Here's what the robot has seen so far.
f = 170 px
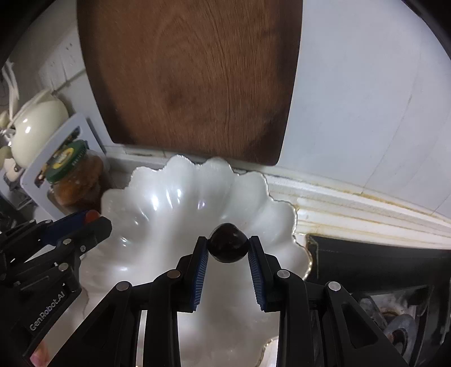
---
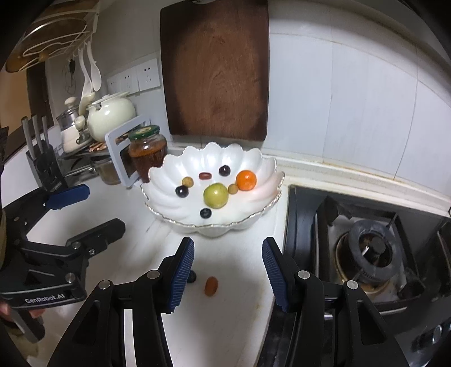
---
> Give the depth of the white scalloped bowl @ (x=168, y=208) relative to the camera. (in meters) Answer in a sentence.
The camera is 0.339 meters from the white scalloped bowl @ (x=168, y=208).
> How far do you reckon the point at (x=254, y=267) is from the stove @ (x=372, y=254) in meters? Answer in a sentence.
I get 0.194 meters.
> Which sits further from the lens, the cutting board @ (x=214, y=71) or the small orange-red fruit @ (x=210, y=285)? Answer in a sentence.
The cutting board is more distant.
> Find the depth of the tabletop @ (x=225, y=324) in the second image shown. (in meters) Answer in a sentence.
That's 0.183 meters.
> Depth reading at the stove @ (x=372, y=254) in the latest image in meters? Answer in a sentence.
It's about 0.189 meters away.
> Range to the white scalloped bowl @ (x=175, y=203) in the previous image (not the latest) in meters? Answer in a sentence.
The camera is 0.258 meters from the white scalloped bowl @ (x=175, y=203) in the previous image (not the latest).
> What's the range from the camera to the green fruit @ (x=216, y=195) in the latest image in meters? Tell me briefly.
Maybe 0.322 meters.
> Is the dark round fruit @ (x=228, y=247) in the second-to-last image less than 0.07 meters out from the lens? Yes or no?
no
